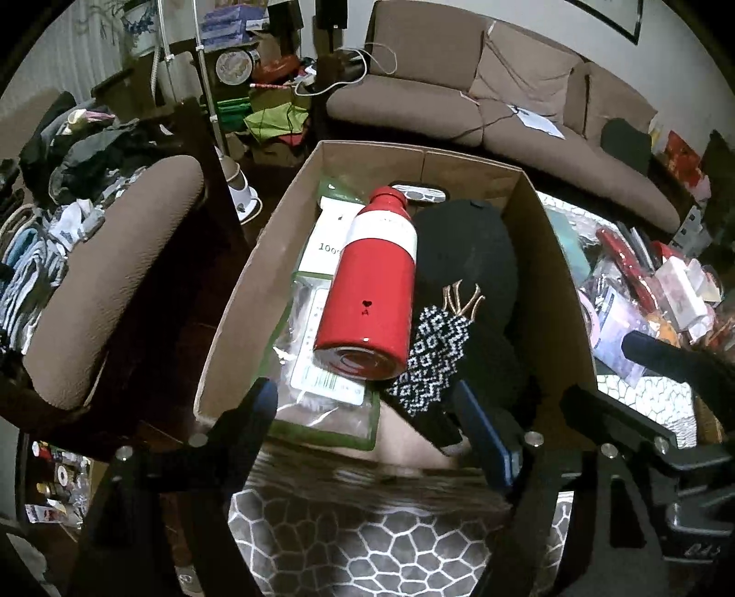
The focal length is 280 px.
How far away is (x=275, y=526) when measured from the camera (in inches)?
8.39

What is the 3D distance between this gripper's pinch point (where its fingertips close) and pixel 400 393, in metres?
0.136

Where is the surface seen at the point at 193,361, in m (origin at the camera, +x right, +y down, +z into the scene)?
(-0.519, 0.158, 0.732)

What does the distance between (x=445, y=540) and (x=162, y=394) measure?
83.5 cm

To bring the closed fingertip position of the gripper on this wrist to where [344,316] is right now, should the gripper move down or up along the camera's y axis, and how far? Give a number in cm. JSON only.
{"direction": "up", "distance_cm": 3.0}

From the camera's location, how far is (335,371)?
225mm

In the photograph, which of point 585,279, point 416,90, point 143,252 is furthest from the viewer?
point 416,90

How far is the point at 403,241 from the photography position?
0.238 m

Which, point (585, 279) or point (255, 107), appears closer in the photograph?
point (585, 279)

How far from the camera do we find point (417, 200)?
1.184 feet

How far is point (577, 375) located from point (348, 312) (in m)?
0.186

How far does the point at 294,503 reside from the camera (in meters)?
0.230

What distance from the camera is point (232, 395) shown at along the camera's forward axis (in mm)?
171

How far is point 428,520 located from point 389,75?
1.641 metres

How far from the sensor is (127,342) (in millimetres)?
468

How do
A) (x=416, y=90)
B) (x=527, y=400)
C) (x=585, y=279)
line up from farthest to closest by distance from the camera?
(x=416, y=90), (x=585, y=279), (x=527, y=400)

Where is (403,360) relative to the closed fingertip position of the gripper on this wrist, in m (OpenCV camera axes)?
(0.026, 0.001, 0.064)

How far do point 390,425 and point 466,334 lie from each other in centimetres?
11.9

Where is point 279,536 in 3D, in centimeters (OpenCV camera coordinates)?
(-8.7, 22.9, 20.8)

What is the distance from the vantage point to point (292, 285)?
26.2 centimetres

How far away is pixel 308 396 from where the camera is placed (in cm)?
22.6

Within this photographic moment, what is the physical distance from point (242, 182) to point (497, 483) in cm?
119.6

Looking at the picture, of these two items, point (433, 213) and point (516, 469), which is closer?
point (516, 469)

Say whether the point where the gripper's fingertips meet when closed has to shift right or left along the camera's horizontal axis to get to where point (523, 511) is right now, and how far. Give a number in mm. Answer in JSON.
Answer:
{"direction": "right", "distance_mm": 36}

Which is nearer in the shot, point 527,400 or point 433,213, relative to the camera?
point 527,400

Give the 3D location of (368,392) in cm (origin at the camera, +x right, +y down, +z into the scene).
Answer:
(0.2, 7.9, 25.9)

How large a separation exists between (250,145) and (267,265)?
136.3 cm
